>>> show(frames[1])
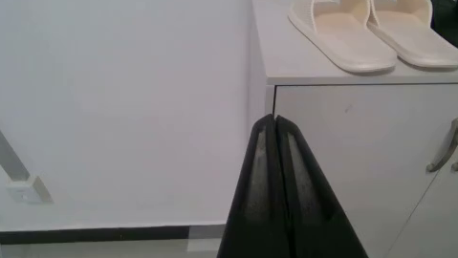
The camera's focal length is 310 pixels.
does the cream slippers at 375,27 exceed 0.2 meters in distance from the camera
Yes

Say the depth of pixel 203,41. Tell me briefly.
0.507 meters, roughly.

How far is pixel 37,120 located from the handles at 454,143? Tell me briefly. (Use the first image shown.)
Best guess: 0.659 meters.

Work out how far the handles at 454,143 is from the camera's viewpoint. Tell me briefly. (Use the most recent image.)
0.319 meters from the camera.

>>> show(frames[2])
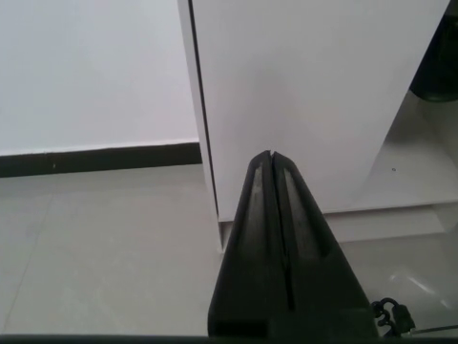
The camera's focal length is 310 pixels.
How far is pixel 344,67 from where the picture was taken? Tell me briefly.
Estimated at 0.278 meters.

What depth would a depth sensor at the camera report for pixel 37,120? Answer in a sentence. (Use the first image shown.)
It's 0.595 meters away.

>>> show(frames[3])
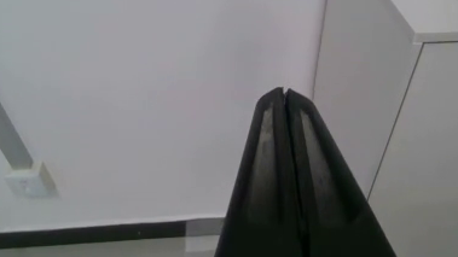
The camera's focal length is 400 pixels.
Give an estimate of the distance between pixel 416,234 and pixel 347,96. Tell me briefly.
Around 0.207 meters.

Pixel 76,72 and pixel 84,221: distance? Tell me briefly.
Estimated: 0.371 meters.

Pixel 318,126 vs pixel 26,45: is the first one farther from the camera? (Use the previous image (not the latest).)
No

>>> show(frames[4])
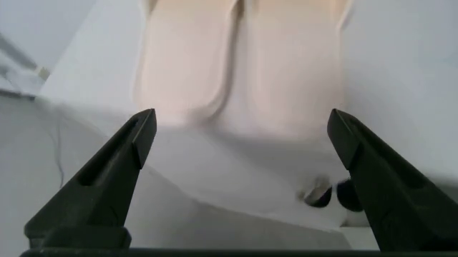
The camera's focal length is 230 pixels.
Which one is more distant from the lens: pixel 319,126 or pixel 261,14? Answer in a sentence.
Pixel 261,14 is farther.

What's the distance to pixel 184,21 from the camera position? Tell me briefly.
Close to 0.258 meters.

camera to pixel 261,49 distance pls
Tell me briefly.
0.240 meters or so.

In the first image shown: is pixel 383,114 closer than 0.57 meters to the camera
Yes

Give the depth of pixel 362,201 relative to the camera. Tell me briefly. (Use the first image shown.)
Approximately 0.394 meters.

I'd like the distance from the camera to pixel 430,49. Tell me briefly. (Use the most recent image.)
Approximately 0.234 meters.

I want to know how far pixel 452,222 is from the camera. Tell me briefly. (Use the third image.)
0.479 meters, roughly.

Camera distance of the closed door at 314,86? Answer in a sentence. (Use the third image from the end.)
It's roughly 0.292 meters from the lens.

